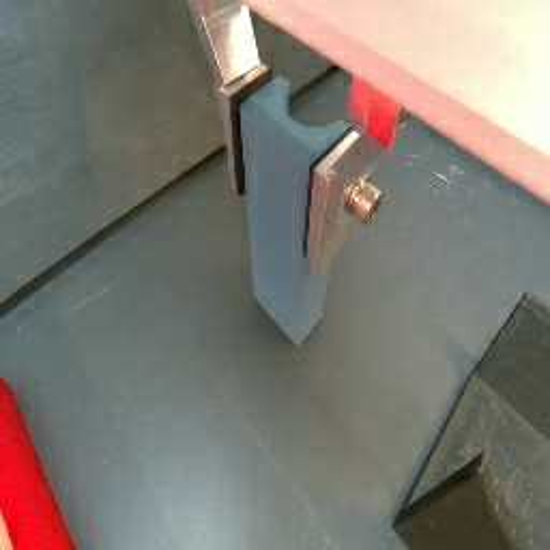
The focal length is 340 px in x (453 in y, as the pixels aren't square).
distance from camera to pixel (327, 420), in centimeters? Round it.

17cm

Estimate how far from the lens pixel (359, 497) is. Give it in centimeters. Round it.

16cm

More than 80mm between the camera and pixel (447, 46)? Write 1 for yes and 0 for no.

0

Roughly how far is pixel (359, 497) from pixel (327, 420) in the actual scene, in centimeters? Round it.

3cm

